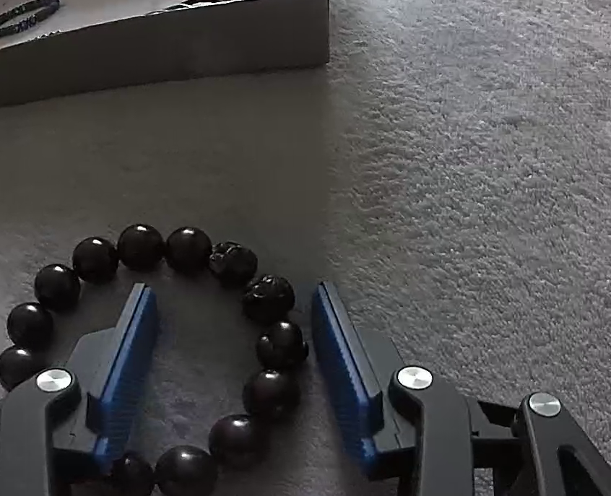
[INFO] the surface at (147, 127) to the surface at (296, 6) dist: 3.1 inches.
[INFO] the surface at (22, 250) to the surface at (193, 110) dist: 3.5 inches.
[INFO] the surface at (295, 191) to the surface at (396, 129) dist: 1.8 inches.
[INFO] camera range gap the surface at (55, 120) over the surface at (22, 250): 1.6 inches.
